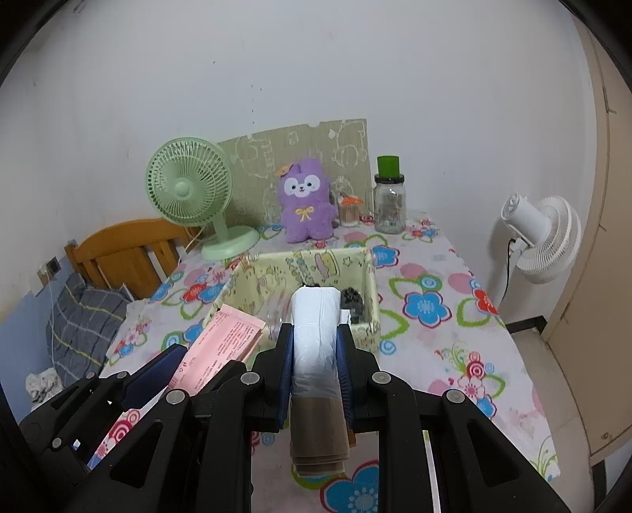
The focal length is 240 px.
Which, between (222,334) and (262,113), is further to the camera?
(262,113)

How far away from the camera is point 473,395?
21.6 cm

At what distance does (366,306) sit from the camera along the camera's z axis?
287mm

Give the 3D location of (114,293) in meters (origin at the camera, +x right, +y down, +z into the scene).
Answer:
(-0.880, 0.104, 0.805)

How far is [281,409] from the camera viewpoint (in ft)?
0.228

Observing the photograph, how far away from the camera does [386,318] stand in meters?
0.352

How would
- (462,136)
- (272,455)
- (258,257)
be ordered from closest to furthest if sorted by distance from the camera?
1. (272,455)
2. (258,257)
3. (462,136)

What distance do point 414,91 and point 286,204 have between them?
18.70 inches

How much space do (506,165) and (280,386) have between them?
0.873 meters

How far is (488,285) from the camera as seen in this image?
802 mm

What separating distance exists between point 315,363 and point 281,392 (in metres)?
0.035

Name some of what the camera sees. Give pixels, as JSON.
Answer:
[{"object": "white fan", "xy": [541, 237]}]

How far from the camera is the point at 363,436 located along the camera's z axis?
0.697 feet

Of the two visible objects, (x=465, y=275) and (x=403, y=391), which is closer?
(x=403, y=391)

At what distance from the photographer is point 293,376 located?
10.3 centimetres

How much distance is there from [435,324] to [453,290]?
3.64 inches

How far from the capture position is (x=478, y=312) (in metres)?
0.321

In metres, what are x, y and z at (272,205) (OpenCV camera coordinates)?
(-0.123, -0.192, 0.701)
